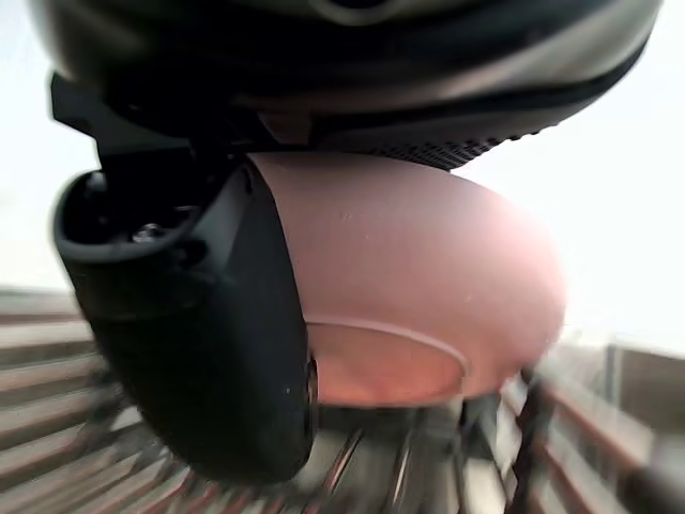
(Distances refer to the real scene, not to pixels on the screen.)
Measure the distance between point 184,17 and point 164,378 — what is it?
2.09 inches

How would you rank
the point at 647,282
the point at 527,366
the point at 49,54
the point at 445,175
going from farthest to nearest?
the point at 647,282, the point at 527,366, the point at 445,175, the point at 49,54

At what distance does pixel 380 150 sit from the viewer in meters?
0.068

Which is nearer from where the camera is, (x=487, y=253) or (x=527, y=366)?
(x=487, y=253)

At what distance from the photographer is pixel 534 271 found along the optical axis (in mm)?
86

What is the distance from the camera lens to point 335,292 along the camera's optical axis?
7.9 cm

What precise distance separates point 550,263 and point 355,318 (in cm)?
5.5

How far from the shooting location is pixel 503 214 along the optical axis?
0.260 feet

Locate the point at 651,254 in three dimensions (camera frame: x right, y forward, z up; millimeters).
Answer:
(325, 344, 7)

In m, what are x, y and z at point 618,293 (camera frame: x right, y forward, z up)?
(0.288, 0.344, -0.035)

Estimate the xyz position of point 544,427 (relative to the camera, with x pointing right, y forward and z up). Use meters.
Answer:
(0.053, 0.088, -0.046)

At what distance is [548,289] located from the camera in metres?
0.089

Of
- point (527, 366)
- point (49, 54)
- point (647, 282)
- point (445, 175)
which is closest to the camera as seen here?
point (49, 54)

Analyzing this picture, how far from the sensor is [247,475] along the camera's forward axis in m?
0.072

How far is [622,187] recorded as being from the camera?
362mm

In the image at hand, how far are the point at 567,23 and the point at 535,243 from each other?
0.176ft

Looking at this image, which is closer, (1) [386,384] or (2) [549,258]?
(2) [549,258]

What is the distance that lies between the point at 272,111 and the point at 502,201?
2.25 inches

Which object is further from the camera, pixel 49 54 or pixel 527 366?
pixel 527 366

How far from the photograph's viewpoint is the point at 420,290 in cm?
8.0

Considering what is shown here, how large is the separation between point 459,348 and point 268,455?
5.8 cm

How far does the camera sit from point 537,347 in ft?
0.320

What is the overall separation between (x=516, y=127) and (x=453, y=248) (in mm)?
29
